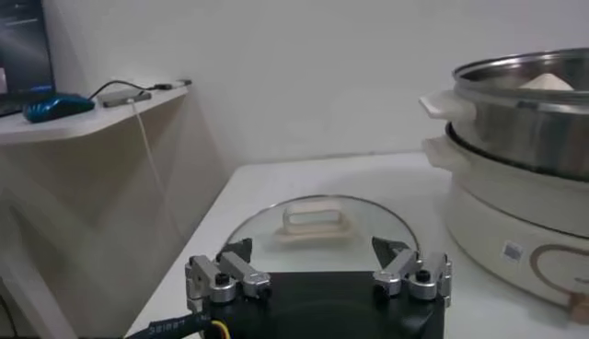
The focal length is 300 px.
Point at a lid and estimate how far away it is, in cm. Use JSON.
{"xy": [311, 233], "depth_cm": 42.0}
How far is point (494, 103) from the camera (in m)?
0.287
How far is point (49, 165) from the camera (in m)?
0.851
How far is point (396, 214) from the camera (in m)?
0.493
